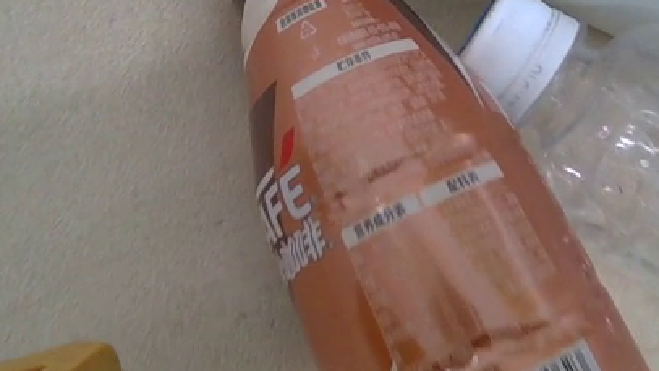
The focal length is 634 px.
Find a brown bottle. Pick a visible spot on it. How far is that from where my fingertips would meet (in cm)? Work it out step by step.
Where the fingertips would meet: pixel (405, 364), depth ~ 9.4 cm
Brown bottle: pixel (375, 170), depth ~ 11.4 cm
Forward = object depth - fingertip depth = 11.4 - 9.4 = 2.0 cm
Right of the fingertips ~ -0.5 cm
Down from the fingertips ~ -2.7 cm
Distance = sqrt(forward**2 + right**2 + down**2) = sqrt(2.0**2 + (-0.5)**2 + (-2.7)**2) = 3.4 cm
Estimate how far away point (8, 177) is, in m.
0.142
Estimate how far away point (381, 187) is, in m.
0.113
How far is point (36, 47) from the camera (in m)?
0.153
